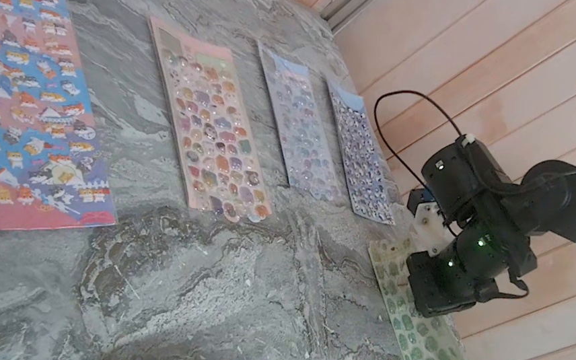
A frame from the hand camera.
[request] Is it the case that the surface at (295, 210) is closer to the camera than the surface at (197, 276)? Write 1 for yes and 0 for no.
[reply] 0
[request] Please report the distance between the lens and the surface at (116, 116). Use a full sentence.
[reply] Measured from the camera, the surface at (116, 116) is 39.7 centimetres away.
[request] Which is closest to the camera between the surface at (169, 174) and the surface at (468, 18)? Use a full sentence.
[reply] Checking the surface at (169, 174) against the surface at (468, 18), the one with less depth is the surface at (169, 174).
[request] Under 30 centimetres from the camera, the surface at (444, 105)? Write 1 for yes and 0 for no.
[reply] 0
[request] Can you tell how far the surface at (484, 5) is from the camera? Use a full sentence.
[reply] The picture puts the surface at (484, 5) at a depth of 67.6 centimetres.
